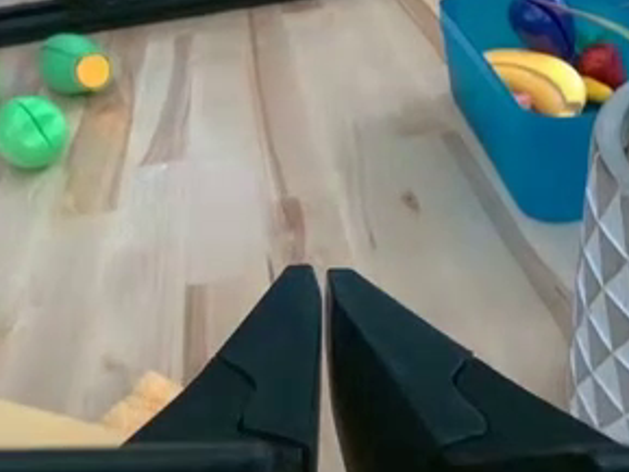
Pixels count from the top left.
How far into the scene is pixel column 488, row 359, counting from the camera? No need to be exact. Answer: 31 cm
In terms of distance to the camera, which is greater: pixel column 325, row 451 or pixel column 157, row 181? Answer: Pixel column 157, row 181
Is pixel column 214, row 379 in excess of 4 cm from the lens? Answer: Yes
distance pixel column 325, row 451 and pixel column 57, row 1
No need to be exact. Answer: 61 cm
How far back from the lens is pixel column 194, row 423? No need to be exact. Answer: 6 cm
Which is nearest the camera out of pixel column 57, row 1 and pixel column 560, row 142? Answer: Pixel column 560, row 142
